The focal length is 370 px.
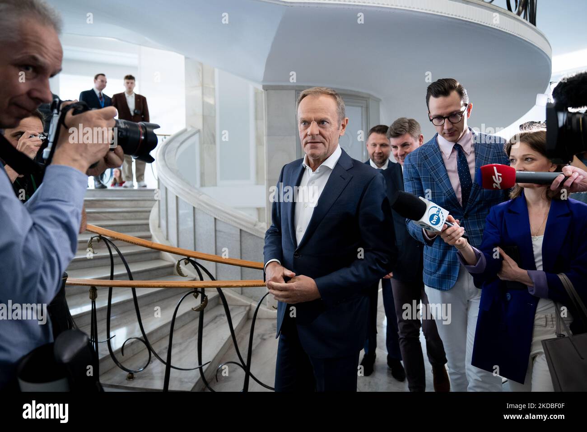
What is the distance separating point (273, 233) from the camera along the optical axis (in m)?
1.70

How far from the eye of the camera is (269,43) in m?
4.26

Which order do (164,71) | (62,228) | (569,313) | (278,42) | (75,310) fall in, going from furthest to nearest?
1. (164,71)
2. (278,42)
3. (75,310)
4. (569,313)
5. (62,228)

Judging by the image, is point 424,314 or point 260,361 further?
point 260,361

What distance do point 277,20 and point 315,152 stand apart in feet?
9.79

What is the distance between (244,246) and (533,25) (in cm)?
458

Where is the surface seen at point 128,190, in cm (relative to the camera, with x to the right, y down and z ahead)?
(-259, -41, 580)

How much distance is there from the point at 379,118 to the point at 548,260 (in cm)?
546

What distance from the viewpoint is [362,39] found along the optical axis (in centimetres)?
426

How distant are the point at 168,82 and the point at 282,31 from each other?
5958 millimetres

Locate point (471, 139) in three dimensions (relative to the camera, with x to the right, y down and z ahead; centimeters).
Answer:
(89, -38, 185)

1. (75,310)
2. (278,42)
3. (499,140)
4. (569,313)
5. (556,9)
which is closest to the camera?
(569,313)

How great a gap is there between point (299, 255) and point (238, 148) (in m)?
6.36

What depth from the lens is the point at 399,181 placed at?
2.60 metres

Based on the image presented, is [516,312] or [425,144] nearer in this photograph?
[516,312]

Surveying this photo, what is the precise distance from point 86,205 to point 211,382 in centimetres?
329

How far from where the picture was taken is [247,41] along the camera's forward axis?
4.32 m

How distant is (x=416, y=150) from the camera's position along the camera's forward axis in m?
1.91

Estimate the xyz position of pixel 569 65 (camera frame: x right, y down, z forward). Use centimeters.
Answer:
(457, -248, 610)

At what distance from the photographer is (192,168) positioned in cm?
720

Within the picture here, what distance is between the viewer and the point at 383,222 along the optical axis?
4.64ft

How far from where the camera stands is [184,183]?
496 centimetres

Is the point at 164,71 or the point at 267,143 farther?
the point at 164,71
